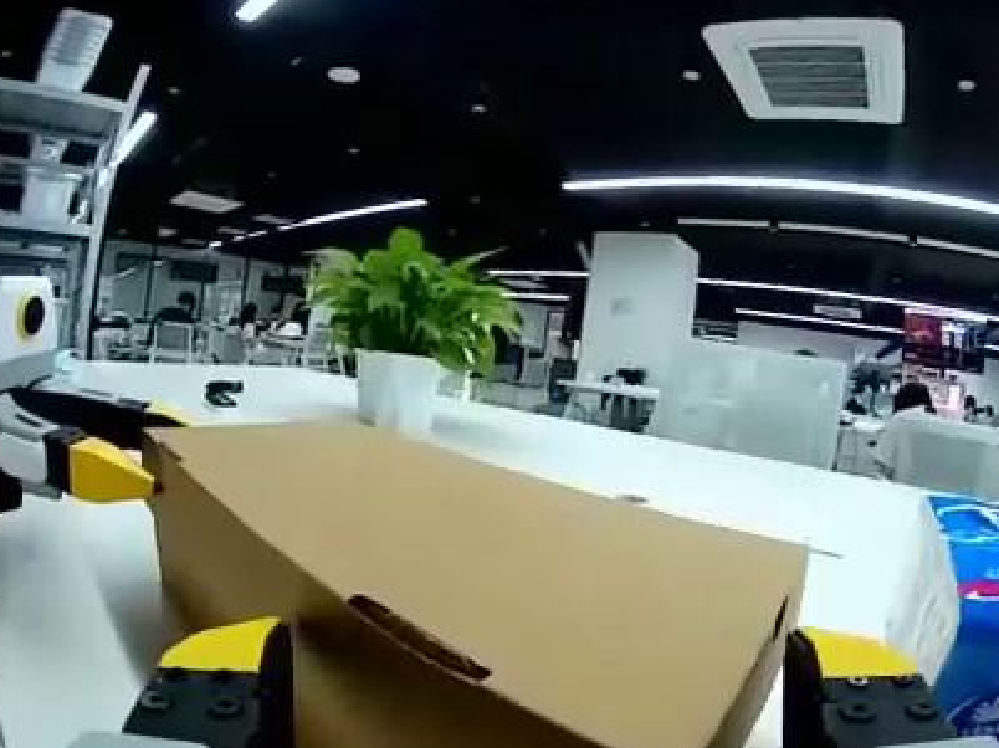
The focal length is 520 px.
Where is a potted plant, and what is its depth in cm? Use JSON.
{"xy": [416, 314], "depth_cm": 81.3}
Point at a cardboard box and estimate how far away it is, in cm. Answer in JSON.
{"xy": [538, 662], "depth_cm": 8.8}
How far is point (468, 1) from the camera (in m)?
2.104
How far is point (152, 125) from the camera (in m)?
3.189
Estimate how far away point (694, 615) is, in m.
0.110
